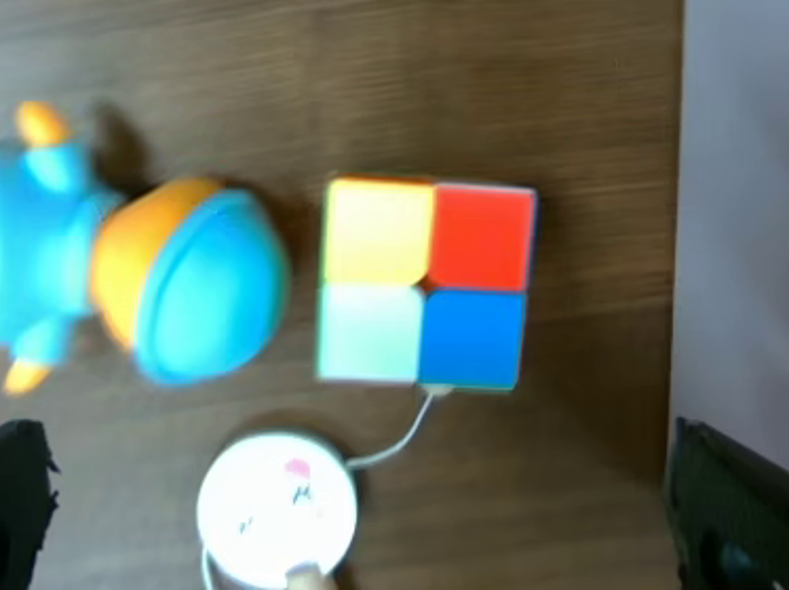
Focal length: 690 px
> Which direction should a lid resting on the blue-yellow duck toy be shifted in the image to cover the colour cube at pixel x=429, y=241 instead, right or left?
right
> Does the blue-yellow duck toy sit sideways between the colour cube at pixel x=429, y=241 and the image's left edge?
yes
